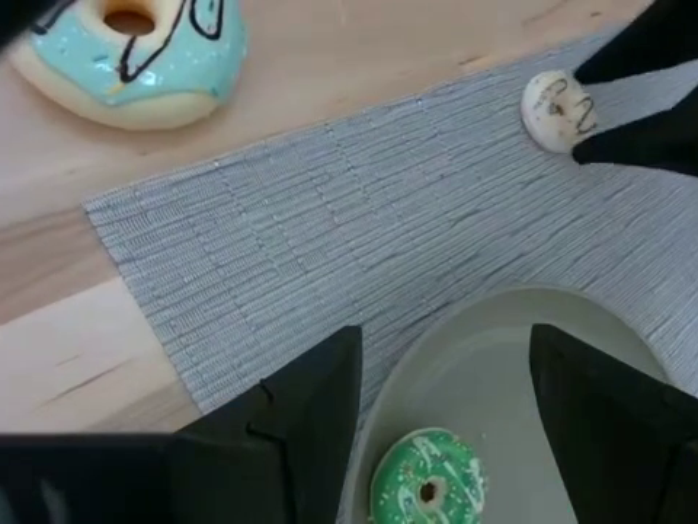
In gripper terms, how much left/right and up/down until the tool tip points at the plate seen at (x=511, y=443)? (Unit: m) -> 0.039 m to the right, then 0.100 m down
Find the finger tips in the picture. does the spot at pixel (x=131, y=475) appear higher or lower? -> lower
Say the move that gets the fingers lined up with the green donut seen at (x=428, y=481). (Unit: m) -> 0.002 m to the left, then 0.089 m down
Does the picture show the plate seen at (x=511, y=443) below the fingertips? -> yes
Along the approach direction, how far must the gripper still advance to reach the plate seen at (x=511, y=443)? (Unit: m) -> 0.086 m
